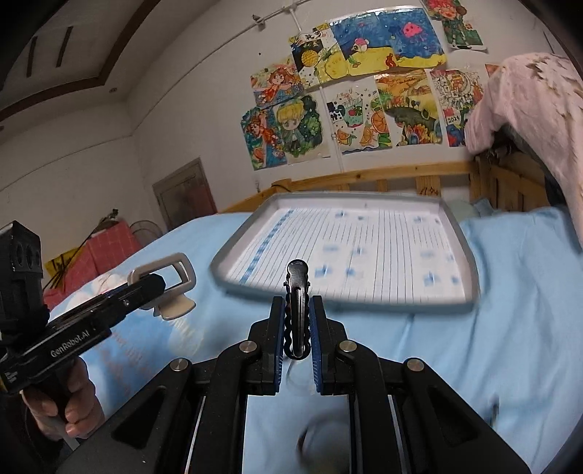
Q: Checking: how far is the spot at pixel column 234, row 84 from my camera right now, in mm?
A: I'd estimate 1098 millimeters.
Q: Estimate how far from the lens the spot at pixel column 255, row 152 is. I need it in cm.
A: The spot at pixel column 255, row 152 sits about 127.2 centimeters away.
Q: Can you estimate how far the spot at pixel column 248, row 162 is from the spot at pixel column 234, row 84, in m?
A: 0.545 meters
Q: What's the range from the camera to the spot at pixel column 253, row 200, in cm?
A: I'd say 105.2 centimeters.
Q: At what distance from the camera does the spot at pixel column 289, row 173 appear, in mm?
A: 1237 millimeters.
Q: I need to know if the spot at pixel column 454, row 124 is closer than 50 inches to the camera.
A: yes
